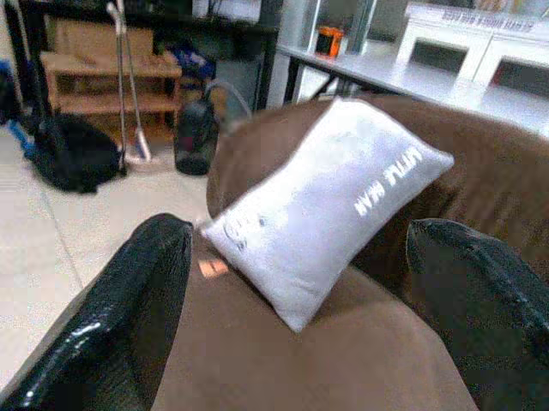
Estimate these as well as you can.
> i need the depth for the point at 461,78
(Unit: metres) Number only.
1.27
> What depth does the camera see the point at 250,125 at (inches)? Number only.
30
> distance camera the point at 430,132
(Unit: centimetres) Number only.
70
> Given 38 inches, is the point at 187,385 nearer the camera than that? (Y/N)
Y
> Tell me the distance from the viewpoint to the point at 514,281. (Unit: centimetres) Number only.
6
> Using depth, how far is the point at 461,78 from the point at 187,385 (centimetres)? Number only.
133
